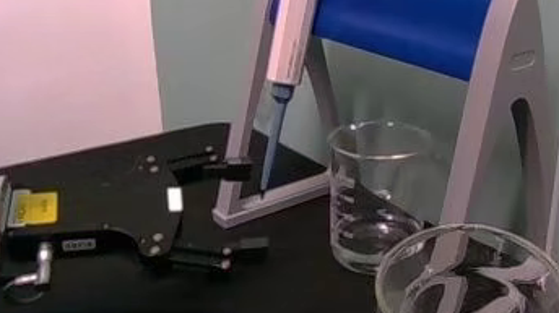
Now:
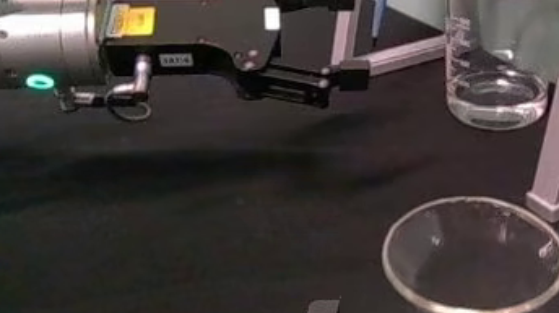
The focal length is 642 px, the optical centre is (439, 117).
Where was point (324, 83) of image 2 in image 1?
[226, 264]
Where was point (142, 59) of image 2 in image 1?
[44, 247]
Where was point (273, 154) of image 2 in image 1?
[163, 312]
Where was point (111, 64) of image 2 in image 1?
[8, 249]
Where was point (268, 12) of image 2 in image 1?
[171, 192]
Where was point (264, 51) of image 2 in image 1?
[168, 234]
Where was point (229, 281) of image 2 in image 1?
out of view
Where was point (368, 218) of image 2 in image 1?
out of view
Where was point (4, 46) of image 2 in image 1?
out of view
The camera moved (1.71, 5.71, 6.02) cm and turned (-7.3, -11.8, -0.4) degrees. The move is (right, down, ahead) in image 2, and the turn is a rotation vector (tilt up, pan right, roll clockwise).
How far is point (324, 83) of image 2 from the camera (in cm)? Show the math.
Match in image 1: (226, 264)
Lens distortion: small
With the camera's turn undone = (226, 264) rotated by (7.3, 11.8, 0.4) degrees = (367, 174)
Shift in y = 174 - 83 = 91 px
Pixels from centre = 174 - 117 = 57 px
Depth = (focal length * move down - pixels from centre * move ahead) / shift = (642 * 5.71 - 57 * 6.02) / 91 = (3665.82 - 343.14) / 91 = 3322.68 / 91 = 36.5 cm
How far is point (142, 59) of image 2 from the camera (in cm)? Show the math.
Match in image 1: (44, 247)
Lens distortion: small
With the camera's turn undone = (44, 247) rotated by (7.3, 11.8, 0.4) degrees = (212, 153)
Shift in y = 153 - 59 = 94 px
Pixels from centre = 153 - 117 = 36 px
Depth = (focal length * move down - pixels from centre * move ahead) / shift = (642 * 5.71 - 36 * 6.02) / 94 = (3665.82 - 216.72) / 94 = 3449.1 / 94 = 36.7 cm
